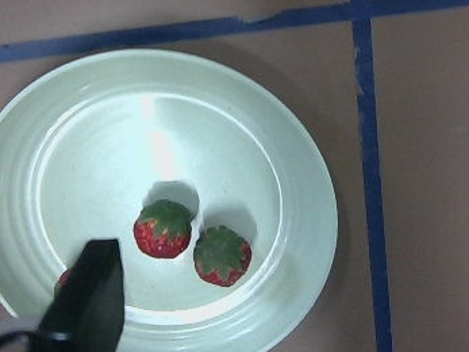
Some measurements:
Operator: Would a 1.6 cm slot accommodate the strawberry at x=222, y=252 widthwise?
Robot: Nope
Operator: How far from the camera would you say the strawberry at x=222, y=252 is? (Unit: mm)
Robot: The depth is 349 mm.
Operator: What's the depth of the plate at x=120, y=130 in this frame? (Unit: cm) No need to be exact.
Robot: Roughly 35 cm from the viewpoint.
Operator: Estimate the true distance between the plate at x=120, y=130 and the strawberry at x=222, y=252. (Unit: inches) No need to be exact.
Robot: Looks like 3 in.
